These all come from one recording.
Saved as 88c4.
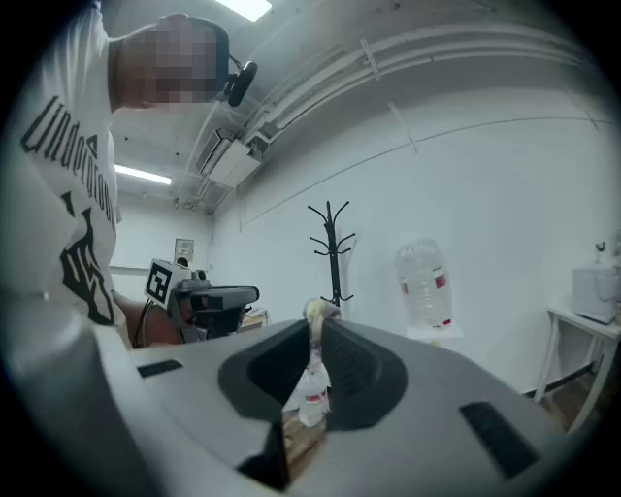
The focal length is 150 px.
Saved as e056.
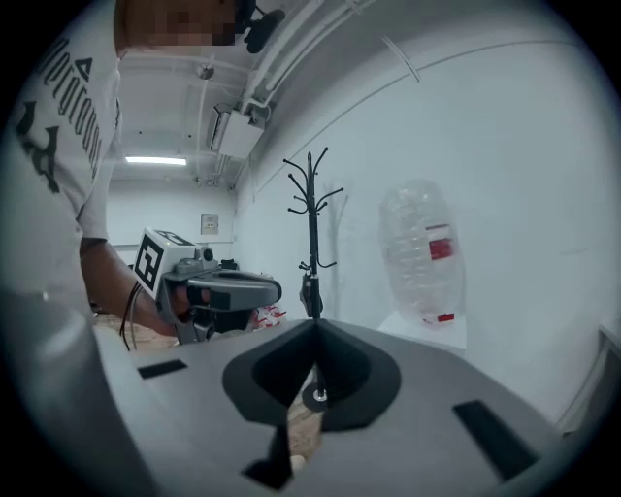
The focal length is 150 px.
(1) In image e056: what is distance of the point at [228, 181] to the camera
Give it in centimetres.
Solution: 365.7 cm
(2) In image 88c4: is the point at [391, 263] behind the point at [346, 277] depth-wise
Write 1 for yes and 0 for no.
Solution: 0
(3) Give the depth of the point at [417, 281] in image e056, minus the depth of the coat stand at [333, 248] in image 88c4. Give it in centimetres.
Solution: -60.3 cm
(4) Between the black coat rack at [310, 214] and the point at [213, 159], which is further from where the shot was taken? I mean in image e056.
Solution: the point at [213, 159]
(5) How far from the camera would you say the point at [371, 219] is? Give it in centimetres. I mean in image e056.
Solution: 80.4 cm
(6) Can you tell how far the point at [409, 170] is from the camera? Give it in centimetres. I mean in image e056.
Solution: 61.2 cm
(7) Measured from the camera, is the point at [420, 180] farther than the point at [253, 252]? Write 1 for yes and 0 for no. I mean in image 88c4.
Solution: 0
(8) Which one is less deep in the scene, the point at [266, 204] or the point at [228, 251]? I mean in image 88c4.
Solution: the point at [266, 204]
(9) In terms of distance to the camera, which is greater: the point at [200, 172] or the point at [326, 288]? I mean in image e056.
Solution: the point at [200, 172]
